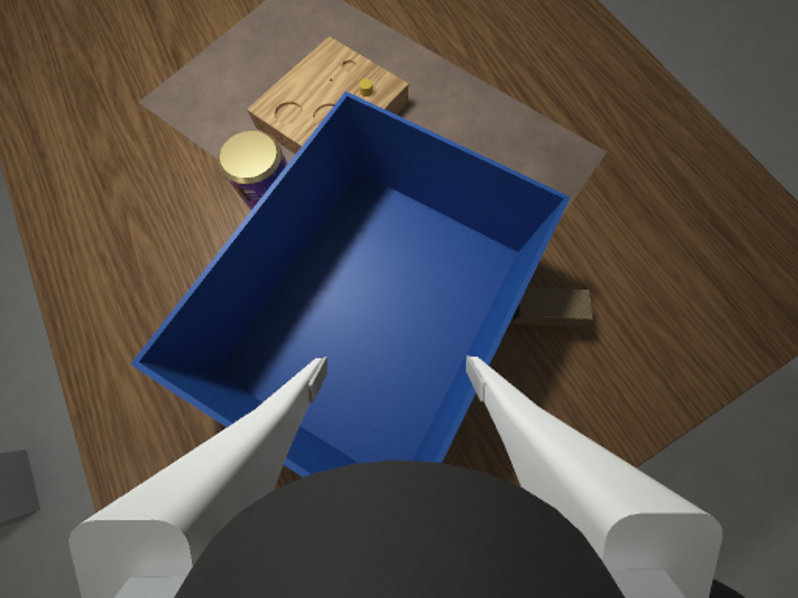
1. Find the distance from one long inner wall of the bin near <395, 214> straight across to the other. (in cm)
Approx. 25 centimetres
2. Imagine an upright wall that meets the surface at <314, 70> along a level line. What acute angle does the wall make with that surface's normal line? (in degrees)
Approx. 0 degrees
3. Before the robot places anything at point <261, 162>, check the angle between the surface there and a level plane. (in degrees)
Approx. 1 degree
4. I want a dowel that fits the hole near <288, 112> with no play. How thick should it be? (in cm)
Approx. 4 centimetres
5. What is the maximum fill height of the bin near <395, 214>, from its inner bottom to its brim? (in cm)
Approx. 13 centimetres
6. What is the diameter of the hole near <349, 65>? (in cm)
Approx. 2 centimetres
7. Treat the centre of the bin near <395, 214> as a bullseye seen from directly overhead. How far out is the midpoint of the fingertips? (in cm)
Approx. 9 centimetres
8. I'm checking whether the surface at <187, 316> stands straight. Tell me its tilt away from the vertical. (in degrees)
Approx. 0 degrees
